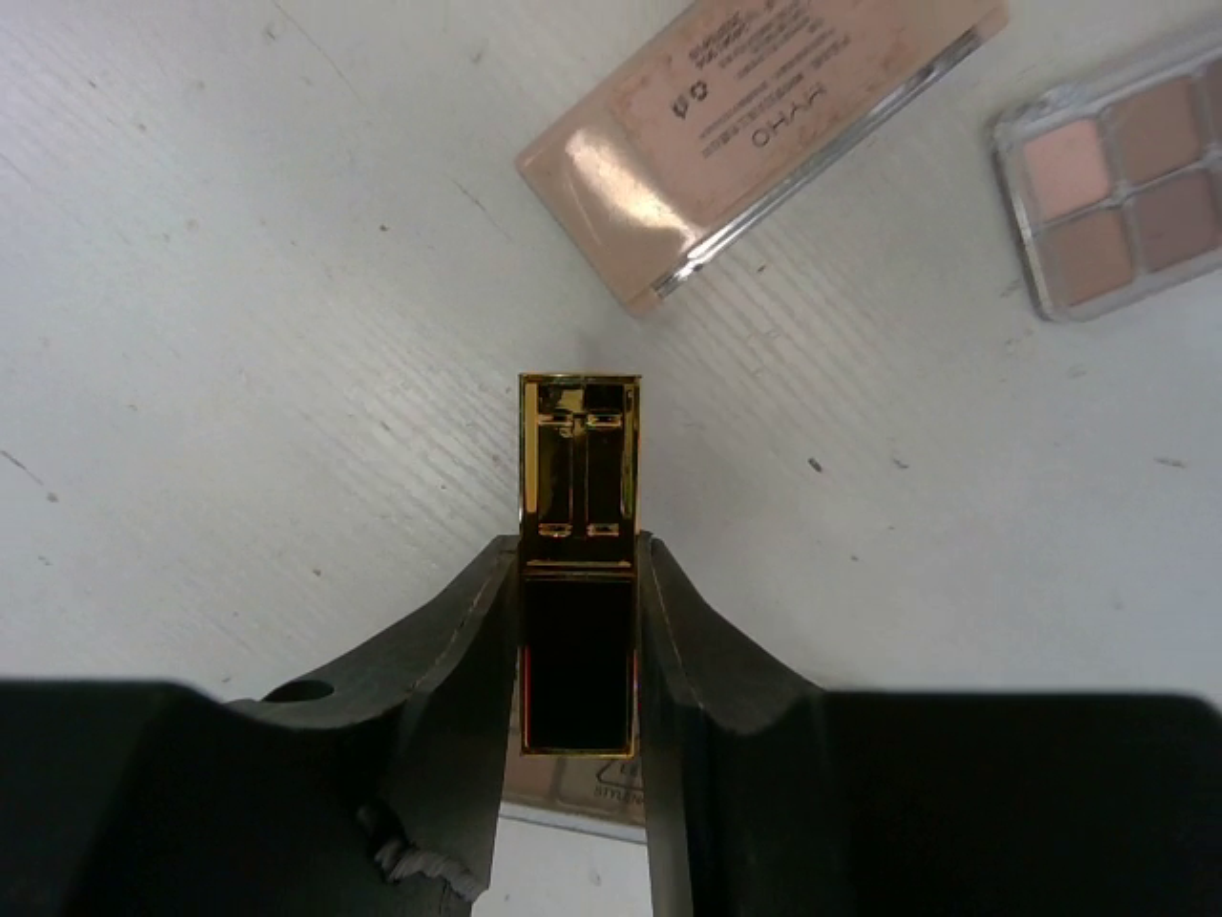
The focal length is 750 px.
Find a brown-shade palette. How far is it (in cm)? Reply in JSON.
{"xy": [1110, 163], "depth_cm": 17.1}
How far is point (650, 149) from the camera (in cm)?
16.7
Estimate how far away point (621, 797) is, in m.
0.207
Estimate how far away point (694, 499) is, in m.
0.195
